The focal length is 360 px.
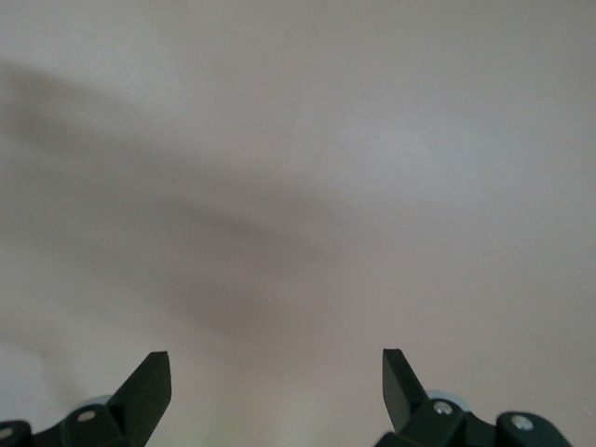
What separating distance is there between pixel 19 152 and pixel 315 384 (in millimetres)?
666

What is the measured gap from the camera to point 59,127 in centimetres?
61.7

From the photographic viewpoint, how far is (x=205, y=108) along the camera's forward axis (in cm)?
57.0

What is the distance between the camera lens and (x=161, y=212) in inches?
24.03

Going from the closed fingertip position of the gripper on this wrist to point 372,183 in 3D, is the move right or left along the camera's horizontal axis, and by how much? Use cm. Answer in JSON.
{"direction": "right", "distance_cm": 11.9}

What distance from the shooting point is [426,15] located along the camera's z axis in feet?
1.632

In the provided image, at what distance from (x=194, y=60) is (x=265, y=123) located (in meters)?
0.151

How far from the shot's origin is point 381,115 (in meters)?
0.529

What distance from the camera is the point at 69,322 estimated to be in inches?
26.64

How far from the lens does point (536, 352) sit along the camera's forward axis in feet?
1.784

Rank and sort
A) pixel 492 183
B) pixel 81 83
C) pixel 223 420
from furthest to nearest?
pixel 223 420, pixel 81 83, pixel 492 183

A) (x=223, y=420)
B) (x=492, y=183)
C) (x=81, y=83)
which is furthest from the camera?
(x=223, y=420)

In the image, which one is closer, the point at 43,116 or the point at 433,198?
the point at 433,198

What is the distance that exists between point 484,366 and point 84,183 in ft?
2.400

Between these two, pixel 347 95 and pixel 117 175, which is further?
pixel 117 175

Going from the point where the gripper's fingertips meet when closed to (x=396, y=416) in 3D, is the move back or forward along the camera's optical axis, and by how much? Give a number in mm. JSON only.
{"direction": "back", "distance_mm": 35}

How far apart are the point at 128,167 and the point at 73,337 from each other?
352mm

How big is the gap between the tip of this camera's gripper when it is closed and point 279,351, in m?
0.478

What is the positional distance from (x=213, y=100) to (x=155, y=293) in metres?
0.348

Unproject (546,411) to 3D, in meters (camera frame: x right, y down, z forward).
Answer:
(0.382, 0.289, 0.555)

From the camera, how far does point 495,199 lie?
520 mm

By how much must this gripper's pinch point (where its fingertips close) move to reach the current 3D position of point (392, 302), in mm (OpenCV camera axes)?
(156, 62, 405)

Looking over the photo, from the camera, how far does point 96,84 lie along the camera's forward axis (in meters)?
0.594

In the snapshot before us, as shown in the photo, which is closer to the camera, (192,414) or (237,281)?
(237,281)

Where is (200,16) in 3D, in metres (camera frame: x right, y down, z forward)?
(-0.153, -0.321, 0.549)

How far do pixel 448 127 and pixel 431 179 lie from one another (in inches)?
3.04

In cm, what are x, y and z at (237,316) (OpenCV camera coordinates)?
(-10.7, 15.6, 61.7)
